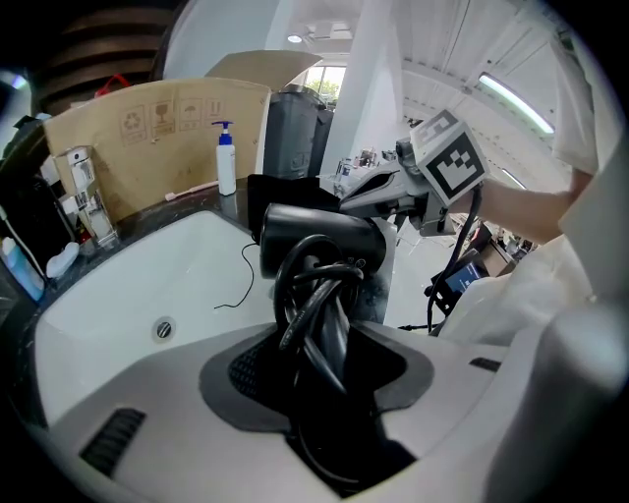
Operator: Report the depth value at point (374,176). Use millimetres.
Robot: 198 mm
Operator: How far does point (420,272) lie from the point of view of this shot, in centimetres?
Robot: 171.9 cm
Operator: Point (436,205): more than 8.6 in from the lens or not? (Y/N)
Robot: N
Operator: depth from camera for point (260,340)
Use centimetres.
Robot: 7.9 cm
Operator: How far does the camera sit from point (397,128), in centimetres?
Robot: 317.2 cm
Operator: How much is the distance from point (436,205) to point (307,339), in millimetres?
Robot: 183 mm
